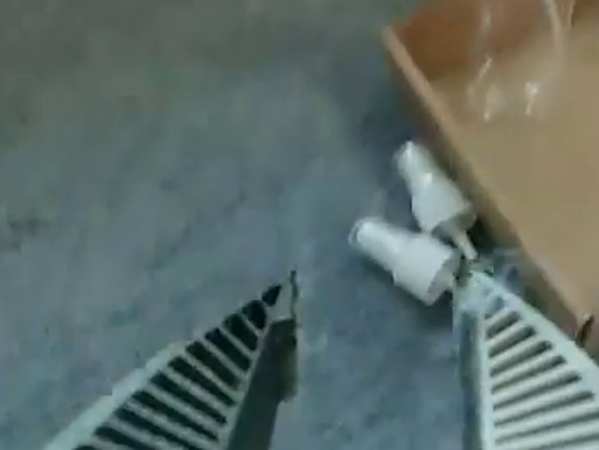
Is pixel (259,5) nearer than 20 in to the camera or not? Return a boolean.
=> True
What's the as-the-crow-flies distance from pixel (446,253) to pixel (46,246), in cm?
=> 18.0 cm.
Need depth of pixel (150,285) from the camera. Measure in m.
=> 0.332 m.
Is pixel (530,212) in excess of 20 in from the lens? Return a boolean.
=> False
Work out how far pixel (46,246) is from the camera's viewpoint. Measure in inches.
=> 13.9 in.
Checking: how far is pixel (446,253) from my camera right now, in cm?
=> 29.1 cm.
